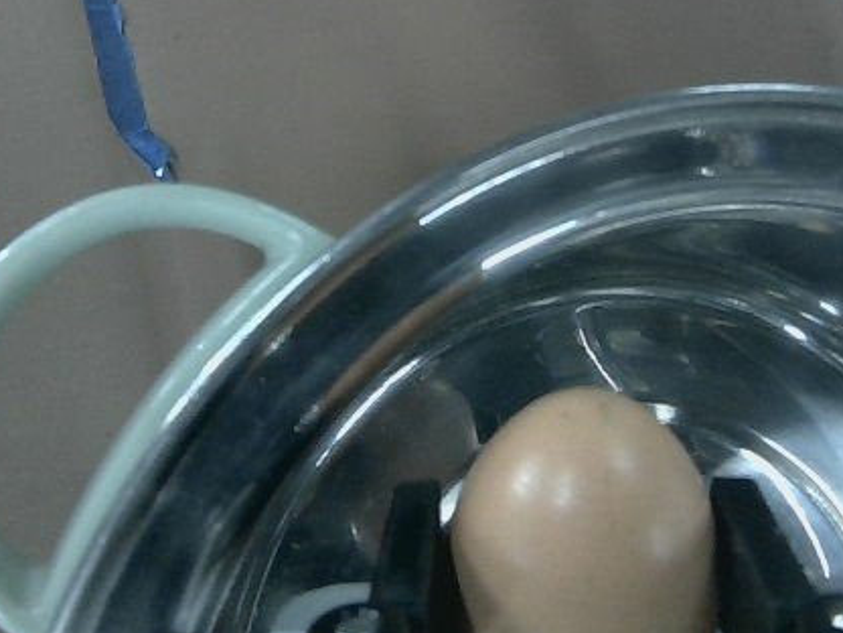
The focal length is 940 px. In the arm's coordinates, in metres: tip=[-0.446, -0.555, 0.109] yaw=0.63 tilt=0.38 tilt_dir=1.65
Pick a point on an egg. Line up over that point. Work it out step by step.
Egg: at (582, 532)
Spot straight below the gripper: (572, 538)
Error right in the image: about -0.006 m
Error up in the image: about 0.004 m
Image right, in the arm's axes = (cos(yaw), sin(yaw)) = (cos(0.63), sin(0.63)) = (0.808, 0.589)
Image up, in the arm's axes = (-sin(yaw), cos(yaw)) = (-0.589, 0.808)
Move = error right * image right + error up * image up = -0.006 * (0.808, 0.589) + 0.004 * (-0.589, 0.808) = (-0.007, 0.000) m
Goal = tip + move = (-0.446, -0.555) + (-0.007, 0.000) = (-0.453, -0.555) m
Distance to move = sqrt((-0.007)^2 + 0.000^2) = 0.007 m
Lined up already (within 0.02 m)? 0.007 < 0.02, so yes
